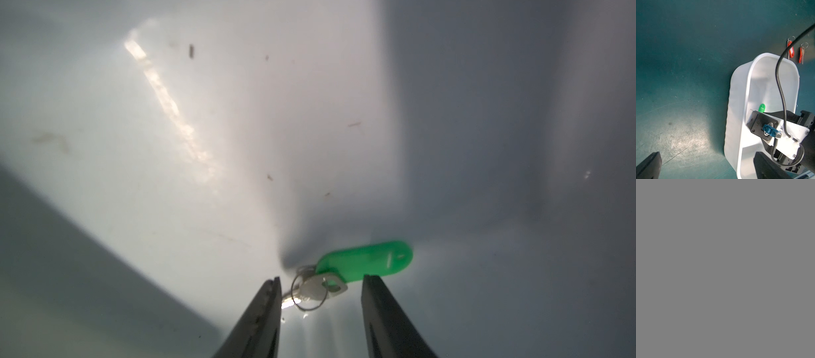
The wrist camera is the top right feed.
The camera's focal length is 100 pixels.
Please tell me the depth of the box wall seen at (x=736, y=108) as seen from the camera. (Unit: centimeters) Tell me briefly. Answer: The camera is separated from the box wall seen at (x=736, y=108) by 19.5 centimeters.
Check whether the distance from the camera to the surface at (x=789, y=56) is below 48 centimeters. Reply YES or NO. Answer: YES
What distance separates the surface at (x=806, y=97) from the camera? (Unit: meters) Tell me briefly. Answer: The camera sees the surface at (x=806, y=97) at a depth of 0.440 meters.
